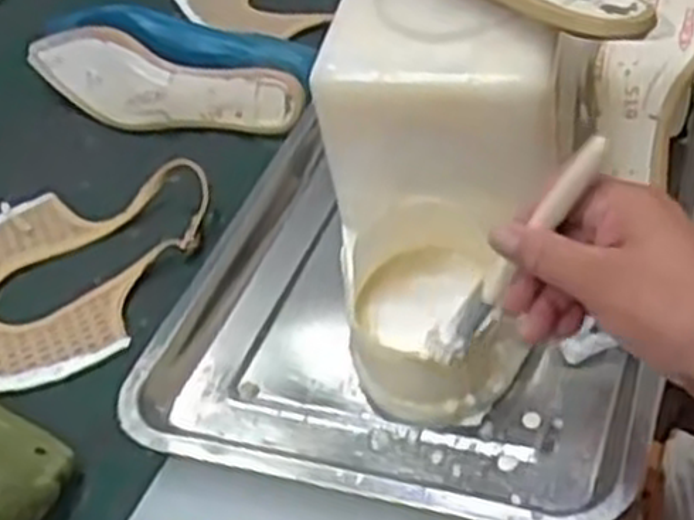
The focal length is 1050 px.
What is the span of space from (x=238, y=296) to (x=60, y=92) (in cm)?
39.3

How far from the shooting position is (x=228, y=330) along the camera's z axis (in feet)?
2.186

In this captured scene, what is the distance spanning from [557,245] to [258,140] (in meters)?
0.462

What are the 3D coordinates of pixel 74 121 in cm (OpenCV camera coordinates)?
(-24.2, -12.5, 96.0)

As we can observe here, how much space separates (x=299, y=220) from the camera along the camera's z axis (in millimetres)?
734

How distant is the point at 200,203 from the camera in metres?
0.820

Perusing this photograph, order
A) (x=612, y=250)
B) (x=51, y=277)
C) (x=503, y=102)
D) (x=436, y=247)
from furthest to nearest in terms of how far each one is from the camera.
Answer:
1. (x=51, y=277)
2. (x=436, y=247)
3. (x=503, y=102)
4. (x=612, y=250)

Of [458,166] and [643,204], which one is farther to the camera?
[458,166]

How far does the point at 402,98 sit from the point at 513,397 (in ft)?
0.585

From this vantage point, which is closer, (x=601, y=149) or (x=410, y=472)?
(x=601, y=149)

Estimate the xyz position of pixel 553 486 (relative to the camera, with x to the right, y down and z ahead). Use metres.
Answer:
(0.108, 0.119, 0.549)

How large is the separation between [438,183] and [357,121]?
56 mm

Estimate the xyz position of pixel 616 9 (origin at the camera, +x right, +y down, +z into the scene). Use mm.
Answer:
(136, -126, 510)

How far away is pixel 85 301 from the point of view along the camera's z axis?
2.520 ft

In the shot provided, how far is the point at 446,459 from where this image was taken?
0.571 meters

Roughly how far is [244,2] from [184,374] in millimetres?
546

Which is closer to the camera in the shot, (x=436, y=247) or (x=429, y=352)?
(x=429, y=352)

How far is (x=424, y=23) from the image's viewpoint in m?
0.562

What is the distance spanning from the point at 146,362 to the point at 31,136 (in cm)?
38.4

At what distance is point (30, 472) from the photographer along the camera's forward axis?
0.631 meters

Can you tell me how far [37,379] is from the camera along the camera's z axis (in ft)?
2.399

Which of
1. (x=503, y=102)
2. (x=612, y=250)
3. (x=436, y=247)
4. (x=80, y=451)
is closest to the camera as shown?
(x=612, y=250)

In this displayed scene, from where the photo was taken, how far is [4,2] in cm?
117.6
